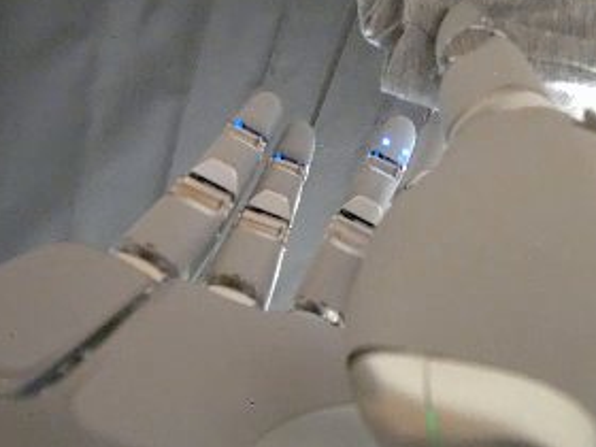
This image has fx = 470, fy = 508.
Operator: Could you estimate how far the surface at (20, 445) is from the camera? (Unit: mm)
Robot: 55 millimetres.
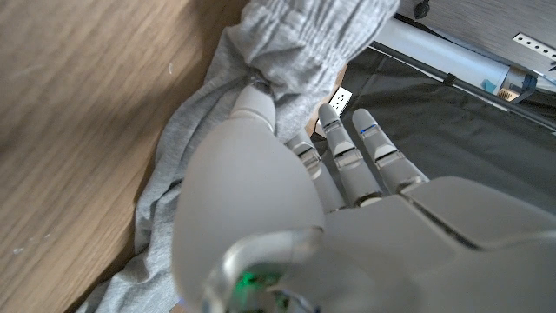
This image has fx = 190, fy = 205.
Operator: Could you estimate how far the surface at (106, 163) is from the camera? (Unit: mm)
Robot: 112 millimetres.
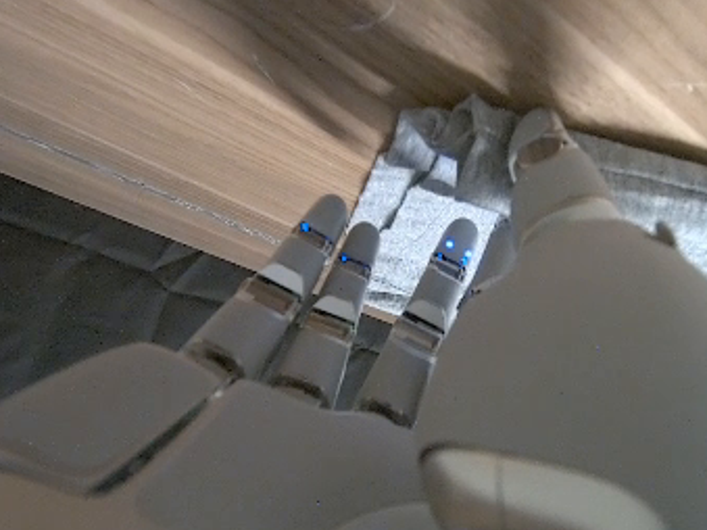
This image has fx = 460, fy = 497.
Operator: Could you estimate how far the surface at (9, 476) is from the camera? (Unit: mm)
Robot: 56 millimetres.
